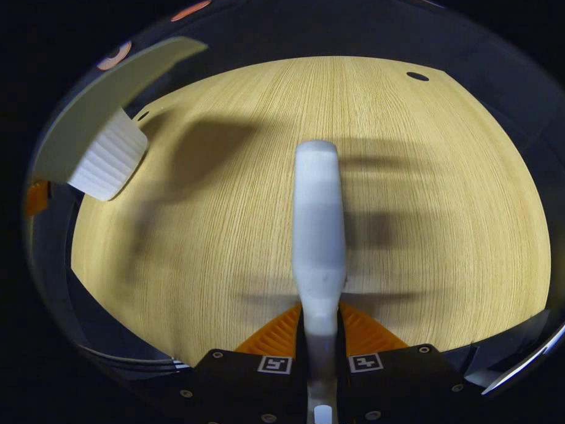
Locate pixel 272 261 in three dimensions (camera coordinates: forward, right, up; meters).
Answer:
(0.182, -0.011, -0.053)

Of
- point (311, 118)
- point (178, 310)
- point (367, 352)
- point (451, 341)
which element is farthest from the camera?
point (311, 118)

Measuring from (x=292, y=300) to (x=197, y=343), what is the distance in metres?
0.134

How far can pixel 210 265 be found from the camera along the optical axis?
0.195 metres

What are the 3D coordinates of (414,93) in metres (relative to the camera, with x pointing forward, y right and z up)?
(0.237, 0.229, 0.256)

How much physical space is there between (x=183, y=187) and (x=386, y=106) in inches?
12.98

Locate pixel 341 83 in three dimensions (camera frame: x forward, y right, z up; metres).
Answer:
(0.277, 0.095, 0.270)

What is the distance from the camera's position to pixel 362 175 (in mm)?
195

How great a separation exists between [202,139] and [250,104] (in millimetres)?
107

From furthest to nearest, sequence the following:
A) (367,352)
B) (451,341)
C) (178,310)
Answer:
(178,310) > (451,341) > (367,352)

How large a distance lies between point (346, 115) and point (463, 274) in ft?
0.889

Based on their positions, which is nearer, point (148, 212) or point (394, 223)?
point (394, 223)

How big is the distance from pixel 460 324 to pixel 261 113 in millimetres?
412

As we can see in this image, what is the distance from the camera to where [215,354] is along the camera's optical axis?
0.070 metres

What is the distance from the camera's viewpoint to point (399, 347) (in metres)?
0.066

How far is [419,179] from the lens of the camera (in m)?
0.177

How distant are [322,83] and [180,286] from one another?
41.8cm

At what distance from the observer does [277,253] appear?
184 millimetres

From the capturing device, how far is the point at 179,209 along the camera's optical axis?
0.238 meters

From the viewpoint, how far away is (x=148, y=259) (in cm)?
22.3

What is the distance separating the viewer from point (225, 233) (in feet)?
0.678

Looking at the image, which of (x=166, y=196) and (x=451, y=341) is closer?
(x=451, y=341)

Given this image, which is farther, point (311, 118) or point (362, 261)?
point (311, 118)
